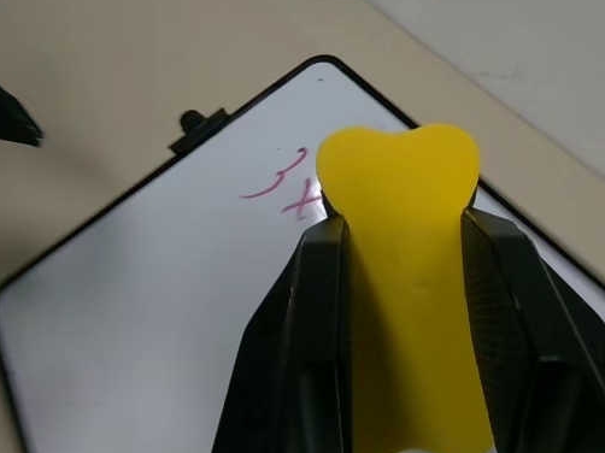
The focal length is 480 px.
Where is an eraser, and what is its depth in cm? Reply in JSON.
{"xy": [400, 260], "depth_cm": 9.8}
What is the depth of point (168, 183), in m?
0.22
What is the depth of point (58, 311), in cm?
19.5
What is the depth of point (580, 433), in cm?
6.1
